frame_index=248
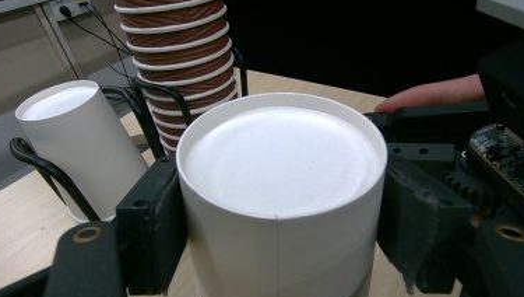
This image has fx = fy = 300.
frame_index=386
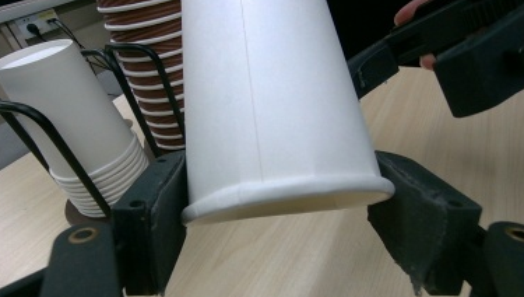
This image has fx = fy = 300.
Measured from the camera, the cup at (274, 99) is 7.2 centimetres away.
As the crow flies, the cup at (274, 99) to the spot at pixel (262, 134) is 0.9 centimetres.
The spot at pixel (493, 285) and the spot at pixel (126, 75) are 29.8 centimetres apart.
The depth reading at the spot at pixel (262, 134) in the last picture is 6.9 centimetres.
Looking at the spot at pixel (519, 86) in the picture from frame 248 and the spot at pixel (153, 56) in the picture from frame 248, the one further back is the spot at pixel (153, 56) in the picture from frame 248.
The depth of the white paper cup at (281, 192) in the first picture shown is 7.4 centimetres.
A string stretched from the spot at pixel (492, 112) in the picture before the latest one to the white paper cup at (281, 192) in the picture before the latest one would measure 8.9 centimetres.
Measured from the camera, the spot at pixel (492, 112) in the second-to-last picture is 11.0 centimetres away.
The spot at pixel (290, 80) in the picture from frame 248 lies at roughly 49.7 centimetres from the camera.
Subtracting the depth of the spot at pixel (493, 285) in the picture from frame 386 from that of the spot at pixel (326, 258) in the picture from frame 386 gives 15.5 centimetres.
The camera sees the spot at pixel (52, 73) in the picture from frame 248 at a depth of 135.9 centimetres.
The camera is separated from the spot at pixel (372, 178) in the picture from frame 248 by 7.5 centimetres.
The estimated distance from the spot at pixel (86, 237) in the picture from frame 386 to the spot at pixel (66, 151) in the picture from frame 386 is 17.0 centimetres.
